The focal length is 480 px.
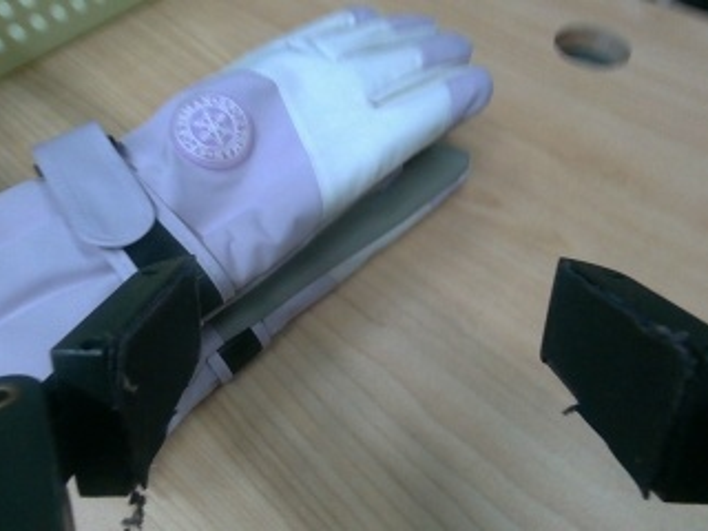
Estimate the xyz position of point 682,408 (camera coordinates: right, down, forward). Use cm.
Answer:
(4.5, 2.0, 6.9)

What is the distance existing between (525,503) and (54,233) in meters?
0.191

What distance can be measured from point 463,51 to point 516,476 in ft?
0.589

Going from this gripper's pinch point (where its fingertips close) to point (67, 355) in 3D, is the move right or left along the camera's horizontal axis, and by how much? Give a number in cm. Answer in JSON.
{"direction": "left", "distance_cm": 4.0}

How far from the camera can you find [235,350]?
0.610ft

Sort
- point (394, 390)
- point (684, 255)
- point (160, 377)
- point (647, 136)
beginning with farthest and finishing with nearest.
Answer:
1. point (647, 136)
2. point (684, 255)
3. point (394, 390)
4. point (160, 377)

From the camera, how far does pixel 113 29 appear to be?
32.8 centimetres

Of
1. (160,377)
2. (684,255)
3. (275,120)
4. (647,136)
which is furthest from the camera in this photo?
(647,136)

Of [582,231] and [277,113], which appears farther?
[582,231]

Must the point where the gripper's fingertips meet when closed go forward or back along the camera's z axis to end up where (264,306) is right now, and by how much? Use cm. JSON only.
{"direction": "forward", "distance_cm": 7.7}

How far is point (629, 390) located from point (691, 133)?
0.907 ft

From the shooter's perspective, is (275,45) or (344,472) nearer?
(344,472)

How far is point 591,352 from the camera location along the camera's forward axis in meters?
0.085

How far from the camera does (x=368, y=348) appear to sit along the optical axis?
0.207m

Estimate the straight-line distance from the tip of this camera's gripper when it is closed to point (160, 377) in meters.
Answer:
0.050

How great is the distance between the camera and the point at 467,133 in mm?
282

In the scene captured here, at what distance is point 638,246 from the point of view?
24.2cm

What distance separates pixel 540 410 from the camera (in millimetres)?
196

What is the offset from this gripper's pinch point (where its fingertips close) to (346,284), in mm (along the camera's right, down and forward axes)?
(-6, 0, 111)

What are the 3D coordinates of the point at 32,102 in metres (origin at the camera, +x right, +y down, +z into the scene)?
(-0.200, -0.101, 0.284)

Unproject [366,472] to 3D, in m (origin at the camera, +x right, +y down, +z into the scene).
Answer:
(0.004, 0.078, 0.180)

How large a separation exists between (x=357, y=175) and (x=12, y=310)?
0.122m

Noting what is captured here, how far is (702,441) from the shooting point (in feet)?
0.230

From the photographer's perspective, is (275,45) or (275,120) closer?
(275,120)

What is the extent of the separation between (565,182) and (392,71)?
12.4cm

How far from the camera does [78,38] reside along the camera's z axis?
32.0 cm

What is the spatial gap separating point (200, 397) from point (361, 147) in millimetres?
114
